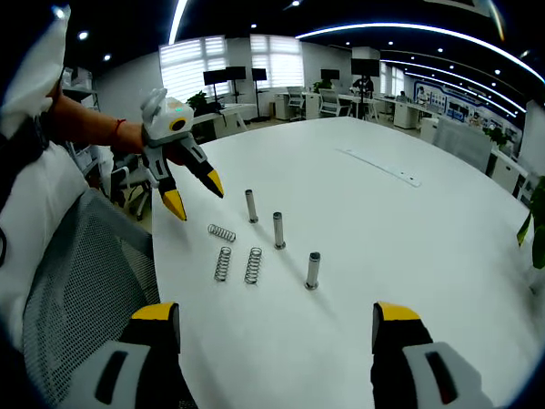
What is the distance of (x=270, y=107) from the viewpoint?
477.8 cm

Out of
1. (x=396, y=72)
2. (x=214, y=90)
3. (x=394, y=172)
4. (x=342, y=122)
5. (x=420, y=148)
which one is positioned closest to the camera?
(x=394, y=172)

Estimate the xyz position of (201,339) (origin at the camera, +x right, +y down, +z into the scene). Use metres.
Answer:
(-0.082, 0.151, 0.168)

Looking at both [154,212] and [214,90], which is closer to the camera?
[154,212]

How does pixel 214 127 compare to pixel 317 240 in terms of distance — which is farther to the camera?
pixel 214 127

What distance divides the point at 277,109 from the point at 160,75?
10.207 ft

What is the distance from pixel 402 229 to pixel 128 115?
494.6 centimetres

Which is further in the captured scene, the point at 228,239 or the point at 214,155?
the point at 214,155

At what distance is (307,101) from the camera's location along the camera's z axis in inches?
145.85

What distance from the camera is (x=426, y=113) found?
3821mm

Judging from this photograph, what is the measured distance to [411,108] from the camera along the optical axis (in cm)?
386.6

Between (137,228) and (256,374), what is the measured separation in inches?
13.03

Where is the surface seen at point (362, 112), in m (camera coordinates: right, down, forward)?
(1.786, -1.879, 3.238)

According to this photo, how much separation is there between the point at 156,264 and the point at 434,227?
50.6 centimetres

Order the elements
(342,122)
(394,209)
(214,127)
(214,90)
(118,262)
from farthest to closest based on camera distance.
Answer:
(214,90) → (214,127) → (342,122) → (394,209) → (118,262)

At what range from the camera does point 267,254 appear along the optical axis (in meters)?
0.27

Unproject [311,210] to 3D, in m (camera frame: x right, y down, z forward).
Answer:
(0.071, 0.011, 0.345)

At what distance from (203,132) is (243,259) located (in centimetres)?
375.2

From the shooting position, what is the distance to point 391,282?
203 mm

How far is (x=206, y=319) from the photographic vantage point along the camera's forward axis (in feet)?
0.62

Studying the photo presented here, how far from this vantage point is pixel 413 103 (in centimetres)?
417.2

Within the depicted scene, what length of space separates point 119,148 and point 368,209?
481 millimetres

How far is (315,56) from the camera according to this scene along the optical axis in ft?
14.56
